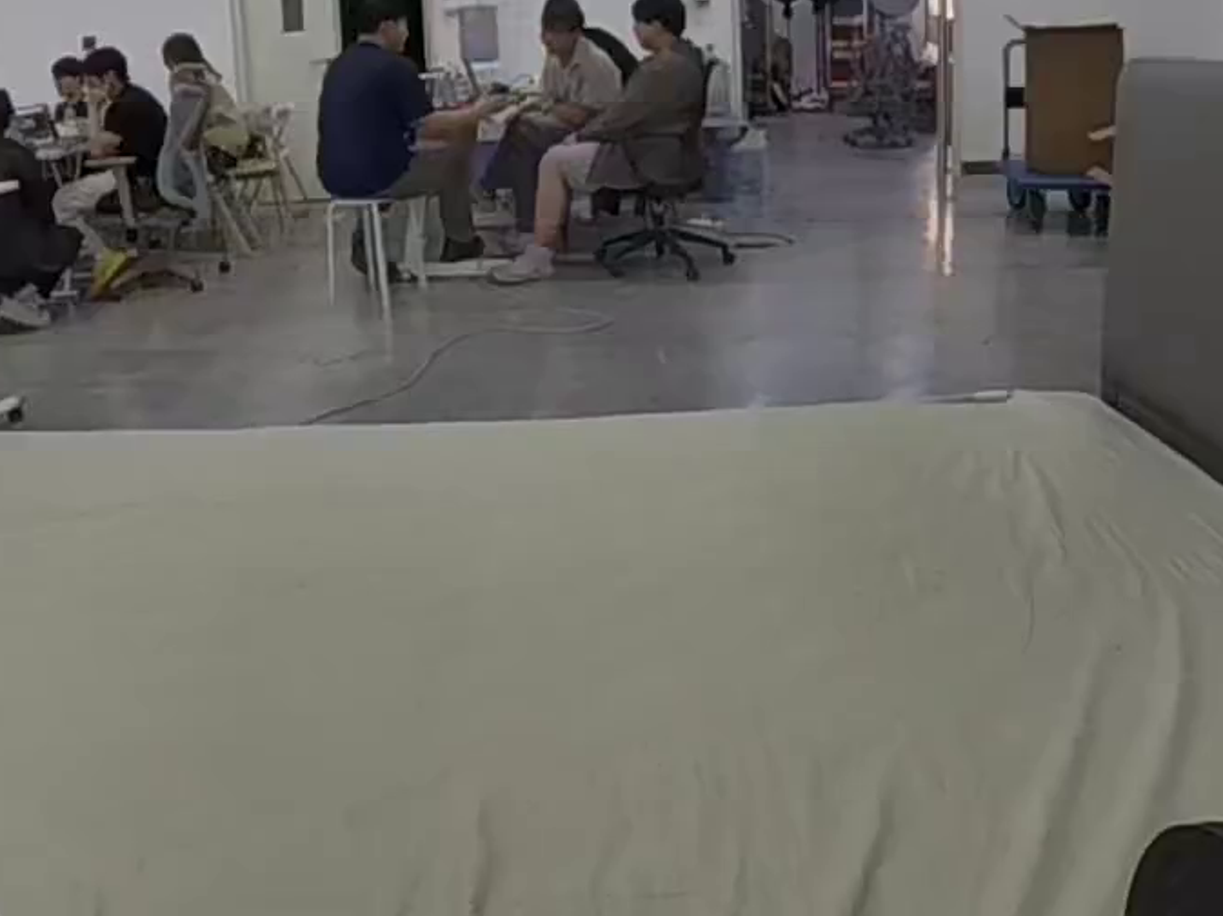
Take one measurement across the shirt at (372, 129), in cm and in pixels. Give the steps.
Real span ≈ 62.9 cm
Opposite edges: (370, 196), (375, 40)
Span in pixels = √((375 - 370)² + (196 - 40)²) = 156 px
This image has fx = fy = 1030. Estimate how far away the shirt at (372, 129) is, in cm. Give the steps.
Depth = focal length · real span / span in pixels = 1030 · 62.9 / 156 = 415.3 cm
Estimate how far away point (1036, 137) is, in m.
5.221
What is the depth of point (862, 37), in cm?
719.4
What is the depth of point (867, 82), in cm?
724.4
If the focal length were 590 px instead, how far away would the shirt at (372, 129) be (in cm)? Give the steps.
Depth = focal length · real span / span in pixels = 590 · 62.9 / 156 = 237.9 cm
